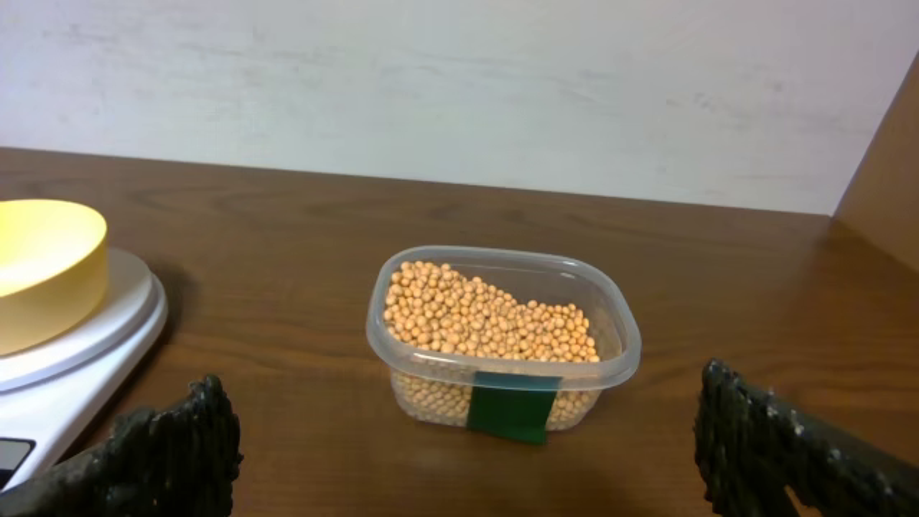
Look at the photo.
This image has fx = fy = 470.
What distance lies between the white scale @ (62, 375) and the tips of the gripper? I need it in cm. Around 28.8 centimetres.
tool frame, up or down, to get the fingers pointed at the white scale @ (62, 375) Down.
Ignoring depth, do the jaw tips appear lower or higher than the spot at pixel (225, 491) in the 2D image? Higher.
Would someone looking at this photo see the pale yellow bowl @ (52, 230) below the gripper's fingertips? No.
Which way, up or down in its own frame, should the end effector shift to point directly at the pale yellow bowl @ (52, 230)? Down.
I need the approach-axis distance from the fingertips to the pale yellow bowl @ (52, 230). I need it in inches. Around 8.4 inches.
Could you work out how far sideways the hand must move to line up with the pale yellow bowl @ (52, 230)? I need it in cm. Left 27.1 centimetres.
